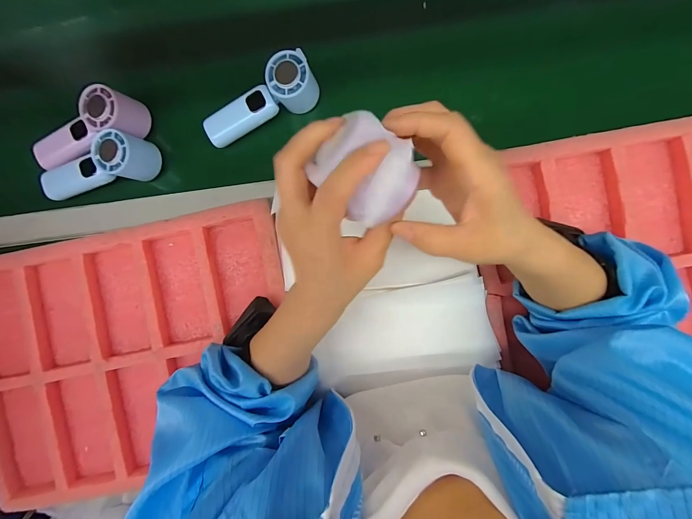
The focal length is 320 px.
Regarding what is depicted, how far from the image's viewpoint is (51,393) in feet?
1.38

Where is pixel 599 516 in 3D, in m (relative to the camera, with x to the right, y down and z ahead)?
(0.131, 0.133, 0.165)

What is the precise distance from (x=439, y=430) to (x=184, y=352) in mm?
318

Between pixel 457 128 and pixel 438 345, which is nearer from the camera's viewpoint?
pixel 457 128

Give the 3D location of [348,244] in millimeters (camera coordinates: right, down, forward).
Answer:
(2, -11, 228)

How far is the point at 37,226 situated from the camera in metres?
0.54

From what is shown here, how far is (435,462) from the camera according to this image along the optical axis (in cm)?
22.2

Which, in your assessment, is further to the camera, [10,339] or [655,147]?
[10,339]

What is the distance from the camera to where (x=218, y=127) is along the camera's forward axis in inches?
16.35

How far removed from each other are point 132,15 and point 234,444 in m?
0.79

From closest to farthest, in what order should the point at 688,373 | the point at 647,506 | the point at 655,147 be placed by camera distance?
the point at 647,506, the point at 688,373, the point at 655,147

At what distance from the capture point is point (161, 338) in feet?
1.35

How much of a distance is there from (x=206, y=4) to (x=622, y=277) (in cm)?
87.7

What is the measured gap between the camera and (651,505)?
6.33 inches

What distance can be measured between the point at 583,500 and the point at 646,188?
39.5 cm

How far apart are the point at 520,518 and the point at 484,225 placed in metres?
0.18

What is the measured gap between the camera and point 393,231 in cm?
22.2

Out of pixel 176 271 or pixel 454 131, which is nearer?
pixel 454 131

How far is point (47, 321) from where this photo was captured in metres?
0.43

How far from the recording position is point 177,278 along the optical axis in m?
0.43

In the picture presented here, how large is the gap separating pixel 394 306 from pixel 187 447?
255 mm

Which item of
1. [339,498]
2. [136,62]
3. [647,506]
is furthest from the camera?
[136,62]

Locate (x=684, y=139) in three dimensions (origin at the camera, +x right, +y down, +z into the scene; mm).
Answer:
(402, -142, 379)
